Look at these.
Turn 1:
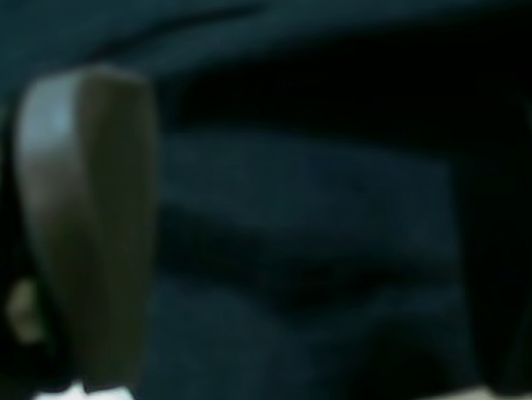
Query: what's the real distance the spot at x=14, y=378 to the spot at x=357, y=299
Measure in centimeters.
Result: roughly 8.5 centimeters
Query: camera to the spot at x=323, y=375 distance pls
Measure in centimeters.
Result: roughly 16.6 centimeters
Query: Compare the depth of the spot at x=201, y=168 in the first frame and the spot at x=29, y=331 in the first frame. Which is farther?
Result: the spot at x=201, y=168 in the first frame
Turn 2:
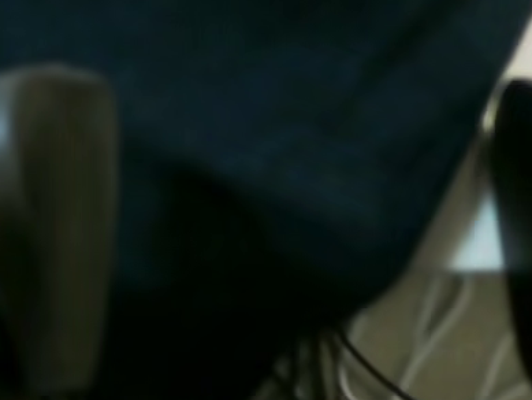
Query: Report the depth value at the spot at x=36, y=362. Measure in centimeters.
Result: roughly 8.9 centimeters
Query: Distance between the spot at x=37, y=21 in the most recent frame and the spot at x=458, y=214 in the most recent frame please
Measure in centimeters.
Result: roughly 7.4 centimeters
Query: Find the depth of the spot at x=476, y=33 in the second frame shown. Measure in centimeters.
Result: roughly 10.4 centimeters
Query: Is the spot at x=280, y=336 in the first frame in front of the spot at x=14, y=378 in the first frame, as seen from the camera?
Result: nope
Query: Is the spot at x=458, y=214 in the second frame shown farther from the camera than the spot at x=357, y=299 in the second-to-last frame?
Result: nope
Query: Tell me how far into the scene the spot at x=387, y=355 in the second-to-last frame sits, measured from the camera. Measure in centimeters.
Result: roughly 16.1 centimeters
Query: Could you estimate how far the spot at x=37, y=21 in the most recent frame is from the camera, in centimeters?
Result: roughly 12.3 centimeters
